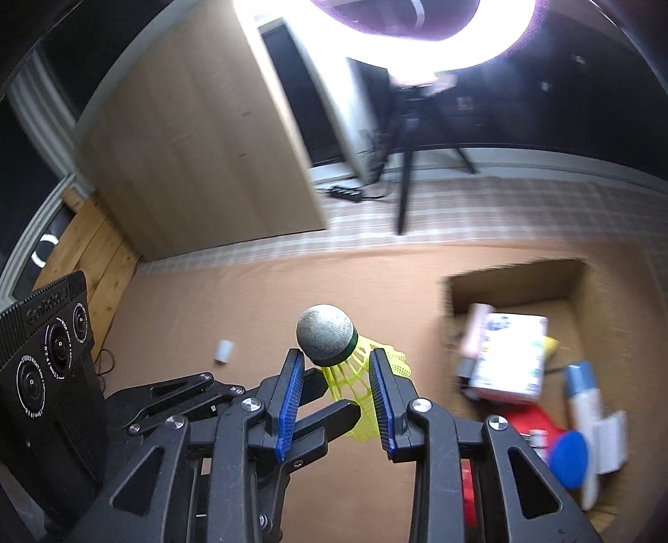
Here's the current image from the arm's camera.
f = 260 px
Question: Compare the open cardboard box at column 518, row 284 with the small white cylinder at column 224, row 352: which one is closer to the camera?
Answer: open cardboard box

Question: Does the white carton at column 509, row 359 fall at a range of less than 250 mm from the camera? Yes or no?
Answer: Yes

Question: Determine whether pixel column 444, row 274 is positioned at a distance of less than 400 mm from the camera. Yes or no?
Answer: Yes

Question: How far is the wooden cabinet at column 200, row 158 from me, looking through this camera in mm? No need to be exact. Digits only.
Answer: 328

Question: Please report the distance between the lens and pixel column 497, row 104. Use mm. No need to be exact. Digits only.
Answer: 280

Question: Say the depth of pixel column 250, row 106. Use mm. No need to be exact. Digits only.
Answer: 258

